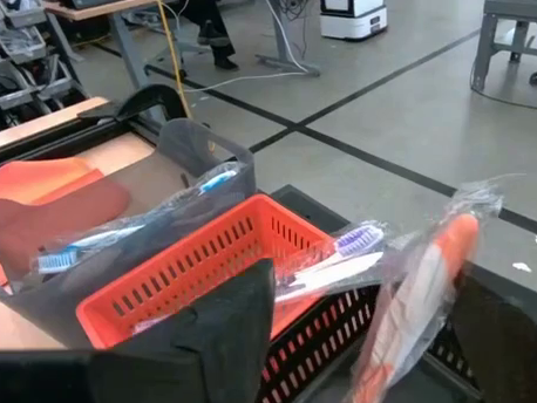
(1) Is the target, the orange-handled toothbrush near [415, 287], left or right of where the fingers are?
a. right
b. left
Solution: a. right
